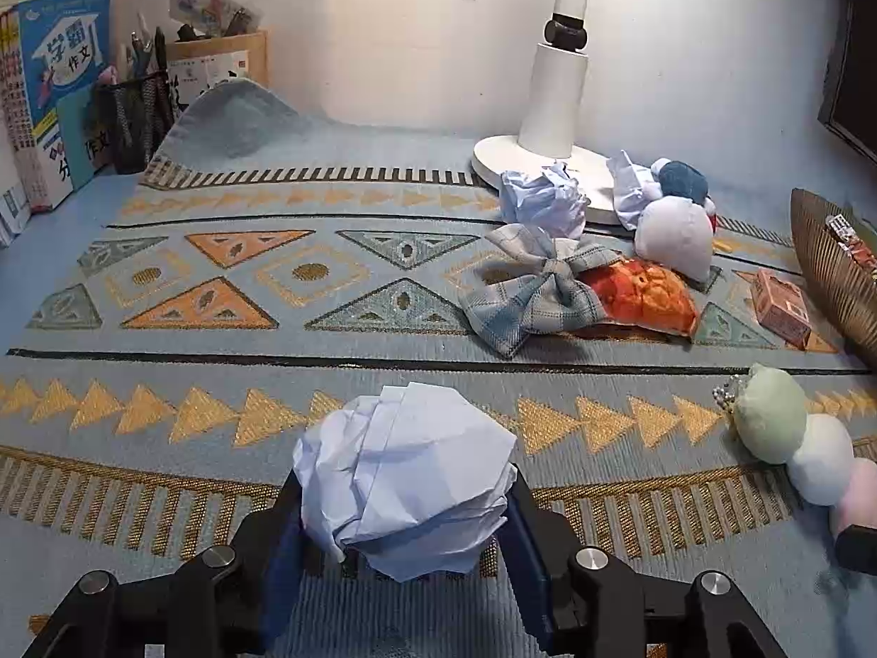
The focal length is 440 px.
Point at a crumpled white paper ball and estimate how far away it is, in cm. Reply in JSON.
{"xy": [406, 478], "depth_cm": 8.9}
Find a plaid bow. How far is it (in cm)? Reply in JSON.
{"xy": [537, 289], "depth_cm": 18.4}
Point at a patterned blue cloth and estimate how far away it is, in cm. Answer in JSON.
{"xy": [193, 350], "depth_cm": 18.0}
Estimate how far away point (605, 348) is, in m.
0.19
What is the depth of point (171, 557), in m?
0.12
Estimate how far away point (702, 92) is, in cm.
33.1
